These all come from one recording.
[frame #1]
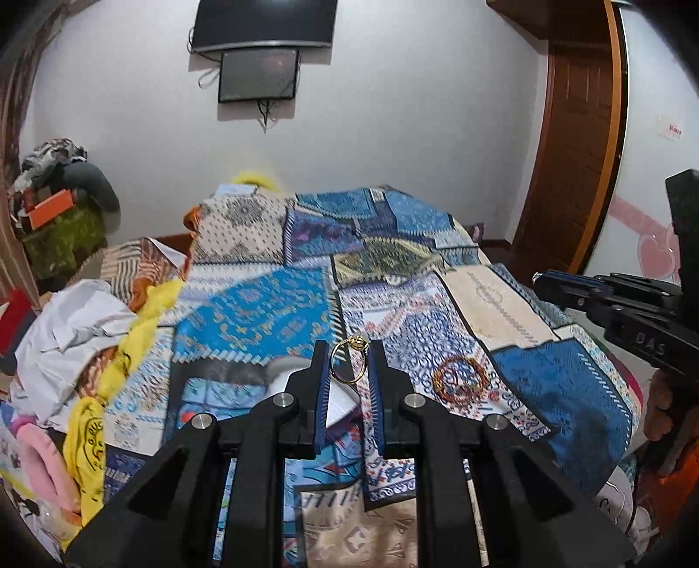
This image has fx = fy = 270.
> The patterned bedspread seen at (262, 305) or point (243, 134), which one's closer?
the patterned bedspread seen at (262, 305)
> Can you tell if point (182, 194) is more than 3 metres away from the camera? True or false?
false
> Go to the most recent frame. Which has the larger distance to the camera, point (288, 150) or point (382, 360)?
point (288, 150)
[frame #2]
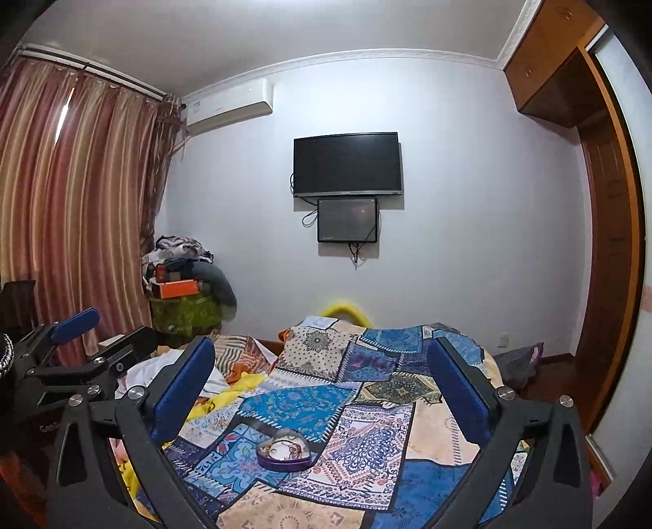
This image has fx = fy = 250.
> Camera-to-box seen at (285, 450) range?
about 0.38 metres
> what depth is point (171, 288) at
about 1.51 metres
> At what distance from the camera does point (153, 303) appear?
about 1.62 metres
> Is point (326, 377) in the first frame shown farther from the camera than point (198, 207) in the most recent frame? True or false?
false
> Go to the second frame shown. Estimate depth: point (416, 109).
about 1.44 metres
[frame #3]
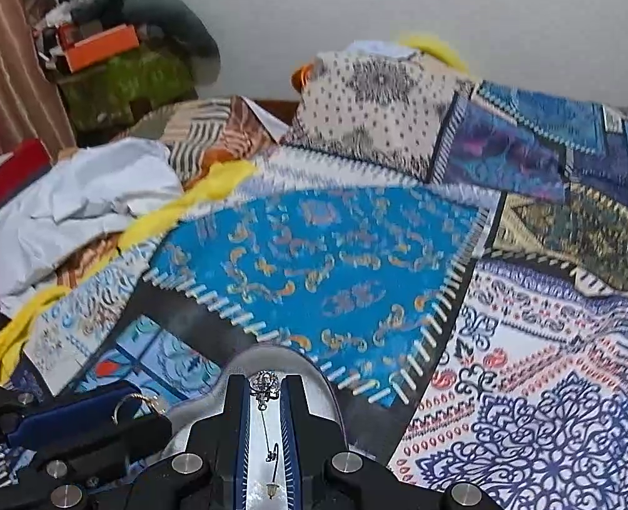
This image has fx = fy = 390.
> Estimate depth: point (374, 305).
about 0.25 metres
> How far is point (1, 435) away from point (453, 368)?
about 0.24 metres
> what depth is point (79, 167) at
about 0.73 metres
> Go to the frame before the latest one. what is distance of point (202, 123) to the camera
about 1.81 metres
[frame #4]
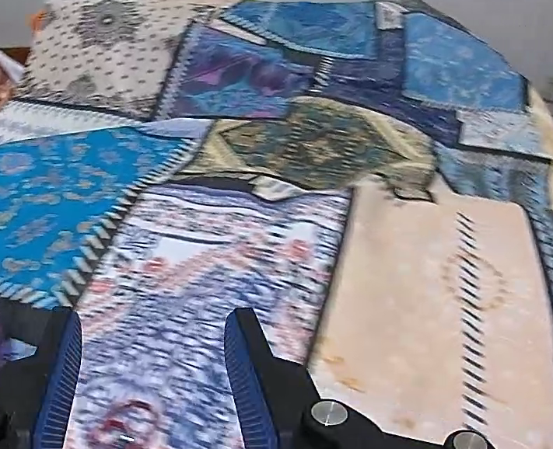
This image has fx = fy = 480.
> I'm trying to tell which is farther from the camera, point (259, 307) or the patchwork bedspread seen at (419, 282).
the patchwork bedspread seen at (419, 282)
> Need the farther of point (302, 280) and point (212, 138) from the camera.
point (212, 138)
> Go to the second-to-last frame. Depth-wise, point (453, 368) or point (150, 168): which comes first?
point (453, 368)
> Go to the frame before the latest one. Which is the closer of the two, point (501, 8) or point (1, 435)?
point (1, 435)
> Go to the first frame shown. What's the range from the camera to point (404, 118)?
about 1.36 metres
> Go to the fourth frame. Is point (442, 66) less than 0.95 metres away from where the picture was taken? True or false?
true
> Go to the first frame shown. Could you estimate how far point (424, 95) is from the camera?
about 1.29 metres
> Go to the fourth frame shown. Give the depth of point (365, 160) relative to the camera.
about 0.48 metres
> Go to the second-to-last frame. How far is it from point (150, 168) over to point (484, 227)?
about 0.71 metres
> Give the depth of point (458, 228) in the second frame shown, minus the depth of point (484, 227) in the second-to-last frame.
1.13 metres
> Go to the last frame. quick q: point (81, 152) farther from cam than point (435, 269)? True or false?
true
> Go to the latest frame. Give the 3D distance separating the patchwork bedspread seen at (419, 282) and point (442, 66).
about 0.47 metres
